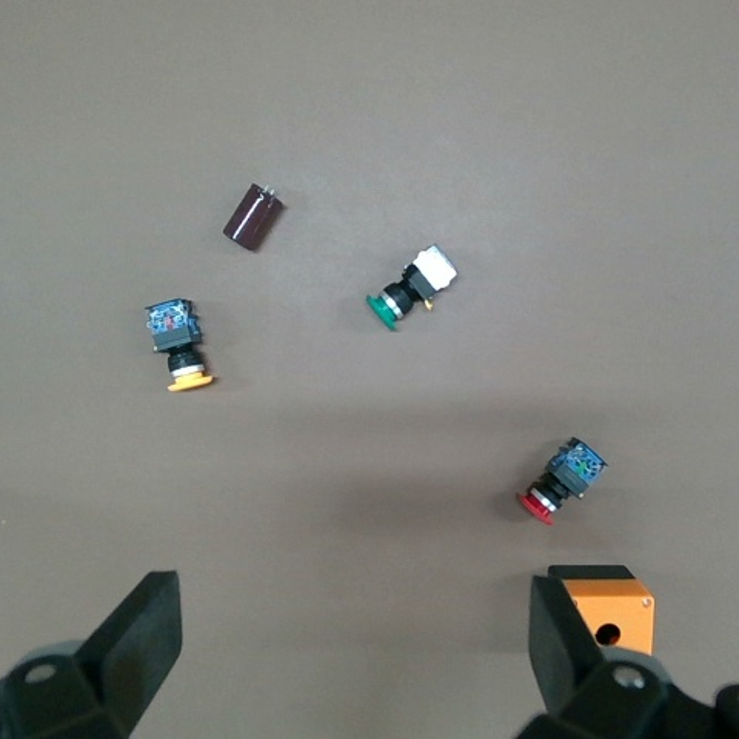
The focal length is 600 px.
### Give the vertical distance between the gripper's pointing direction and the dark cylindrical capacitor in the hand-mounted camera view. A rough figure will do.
Relative to where the jaws point in the wrist view, the dark cylindrical capacitor is 6 inches up.

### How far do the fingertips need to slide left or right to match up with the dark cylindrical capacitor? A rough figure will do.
The horizontal offset in the image from the tool tip to the dark cylindrical capacitor is 4 inches left.

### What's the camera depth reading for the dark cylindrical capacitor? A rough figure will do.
Seen from the camera, the dark cylindrical capacitor lies at a depth of 20 inches.

